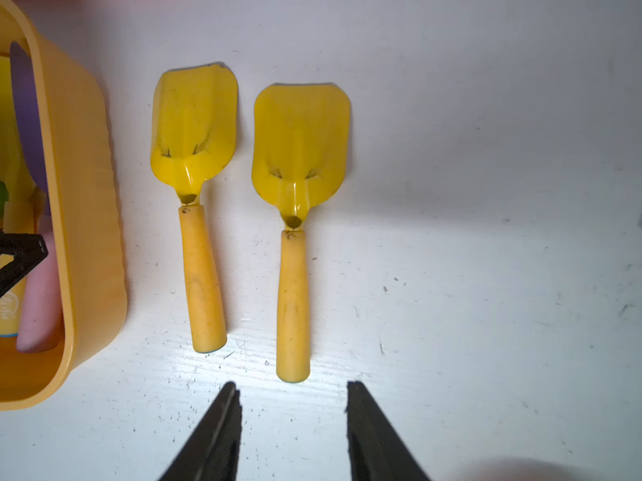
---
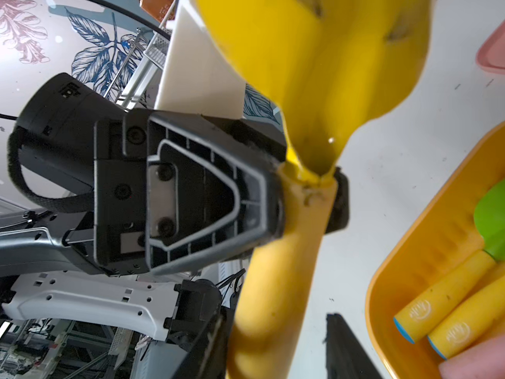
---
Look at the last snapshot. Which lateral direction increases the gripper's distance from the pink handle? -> left
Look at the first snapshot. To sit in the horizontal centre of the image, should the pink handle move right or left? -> right
